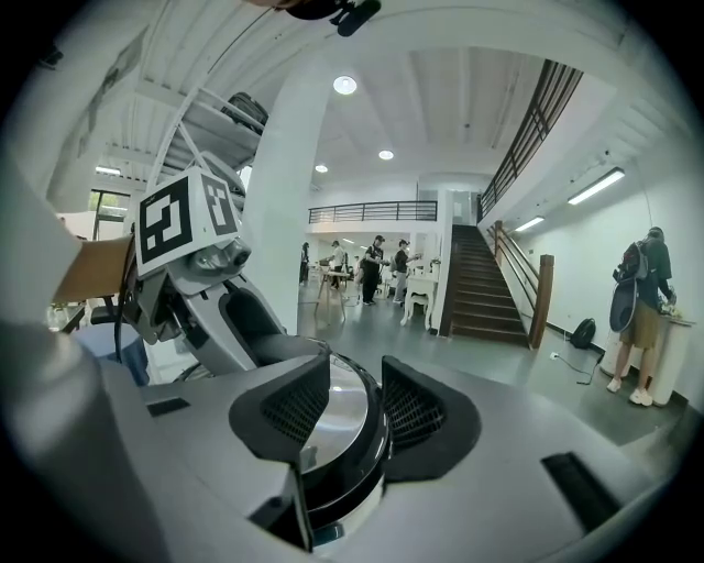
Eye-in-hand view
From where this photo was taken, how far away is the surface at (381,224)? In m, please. 6.224 m
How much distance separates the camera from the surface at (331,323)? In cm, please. 239.2 cm
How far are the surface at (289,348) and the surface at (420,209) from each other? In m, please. 6.869 m
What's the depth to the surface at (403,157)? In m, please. 5.618 m
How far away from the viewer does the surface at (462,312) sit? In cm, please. 233.8 cm
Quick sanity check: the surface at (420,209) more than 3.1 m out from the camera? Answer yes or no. yes
